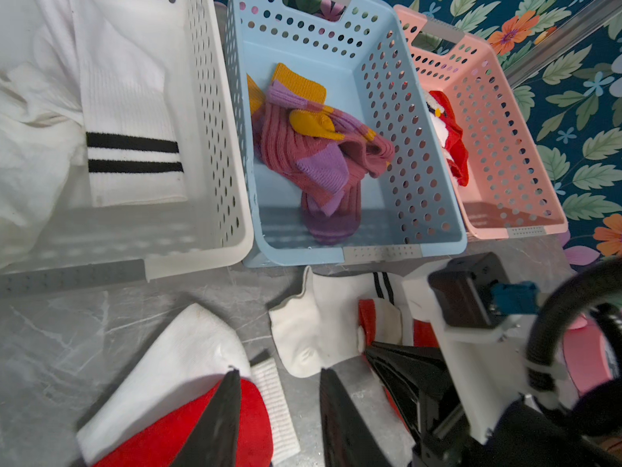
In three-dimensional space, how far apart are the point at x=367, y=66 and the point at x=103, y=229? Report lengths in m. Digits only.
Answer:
0.369
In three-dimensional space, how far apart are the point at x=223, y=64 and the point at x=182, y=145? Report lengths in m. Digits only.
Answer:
0.087
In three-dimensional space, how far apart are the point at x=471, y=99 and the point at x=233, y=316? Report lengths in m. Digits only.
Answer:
0.491
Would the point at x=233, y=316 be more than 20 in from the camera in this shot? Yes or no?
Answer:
no
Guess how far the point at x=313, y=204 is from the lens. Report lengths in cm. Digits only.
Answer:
28.2
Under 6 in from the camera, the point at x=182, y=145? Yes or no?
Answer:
no
